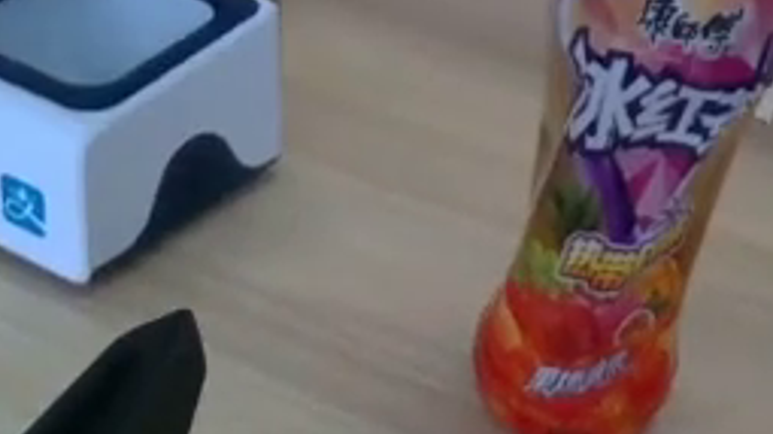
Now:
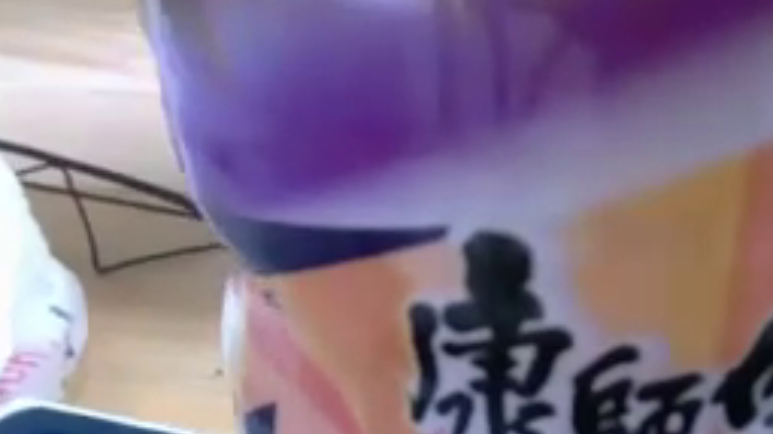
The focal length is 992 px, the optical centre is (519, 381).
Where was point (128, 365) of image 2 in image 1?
out of view
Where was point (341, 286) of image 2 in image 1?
out of view
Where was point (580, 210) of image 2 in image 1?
out of view
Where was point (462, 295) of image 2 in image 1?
out of view
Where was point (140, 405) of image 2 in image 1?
out of view
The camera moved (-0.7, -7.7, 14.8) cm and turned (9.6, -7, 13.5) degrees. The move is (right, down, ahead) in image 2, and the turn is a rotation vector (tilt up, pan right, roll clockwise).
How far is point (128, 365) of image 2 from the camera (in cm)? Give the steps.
Same point in image 1: out of view, so can't triangulate
Depth by eye ≈ 44.9 cm
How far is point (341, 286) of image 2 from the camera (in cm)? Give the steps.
Same point in image 1: out of view, so can't triangulate
Depth by eye ≈ 5.7 cm
